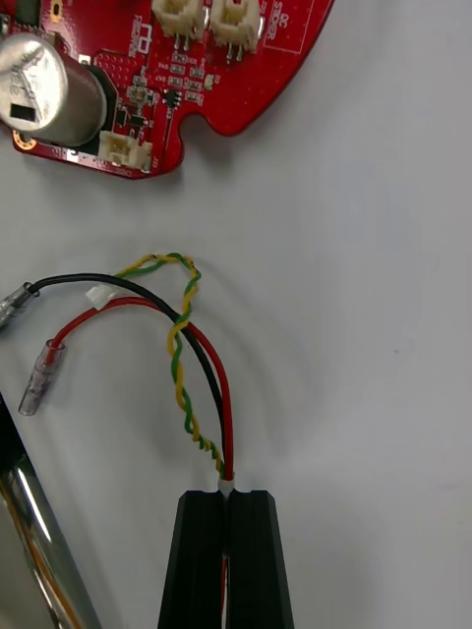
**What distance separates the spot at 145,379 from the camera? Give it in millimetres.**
109 millimetres.

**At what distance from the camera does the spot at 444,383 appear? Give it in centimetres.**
10.6 centimetres.

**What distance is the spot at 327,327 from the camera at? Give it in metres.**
0.102 metres.

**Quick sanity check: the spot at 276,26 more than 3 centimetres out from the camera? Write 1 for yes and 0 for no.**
1

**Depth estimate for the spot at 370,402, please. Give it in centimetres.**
10.8 centimetres.

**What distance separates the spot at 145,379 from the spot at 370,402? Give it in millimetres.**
63 millimetres.

